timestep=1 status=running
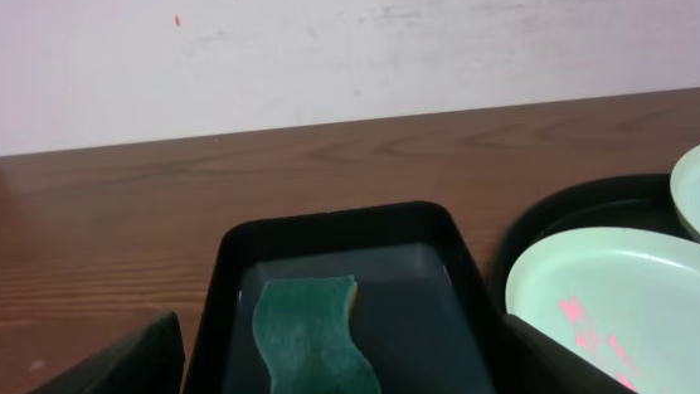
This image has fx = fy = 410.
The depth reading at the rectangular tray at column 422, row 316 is 298 millimetres.
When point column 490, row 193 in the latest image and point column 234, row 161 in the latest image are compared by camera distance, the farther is point column 234, row 161 in the latest image.
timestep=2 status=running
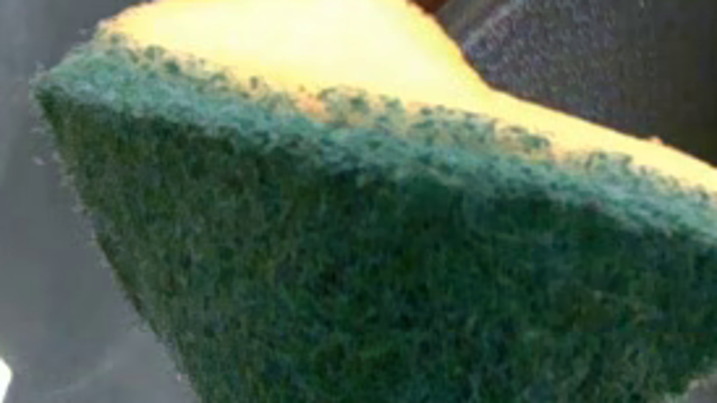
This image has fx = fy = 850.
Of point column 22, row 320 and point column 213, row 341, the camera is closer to point column 213, row 341.
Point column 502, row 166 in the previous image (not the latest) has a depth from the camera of 463 millimetres.
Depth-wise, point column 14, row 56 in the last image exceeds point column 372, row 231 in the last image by 158 millimetres.
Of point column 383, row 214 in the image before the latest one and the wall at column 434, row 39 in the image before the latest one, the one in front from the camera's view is point column 383, row 214 in the image before the latest one.
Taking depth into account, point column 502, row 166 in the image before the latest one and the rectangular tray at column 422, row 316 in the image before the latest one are 236 millimetres apart.
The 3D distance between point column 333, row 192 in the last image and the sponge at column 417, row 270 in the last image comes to 8 millimetres.
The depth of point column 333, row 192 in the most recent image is 54 millimetres.
